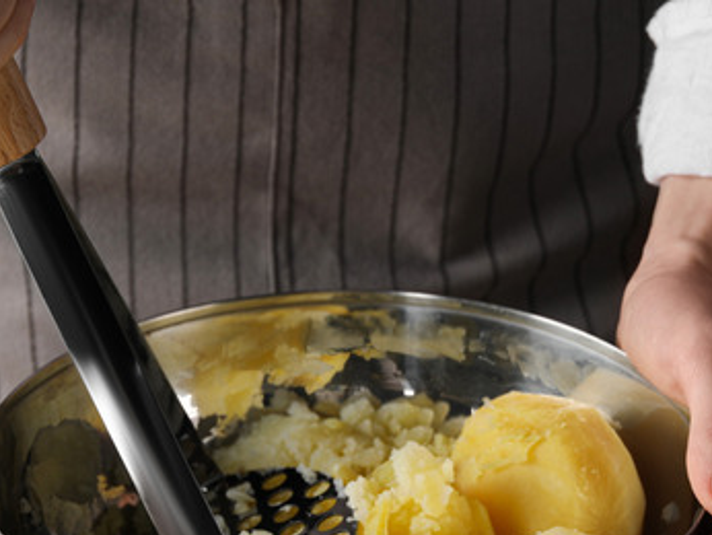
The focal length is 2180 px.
**How far off is the boiled potato near (548, 470) from whoever took this picture? No need to be exact.**
Approximately 79 centimeters

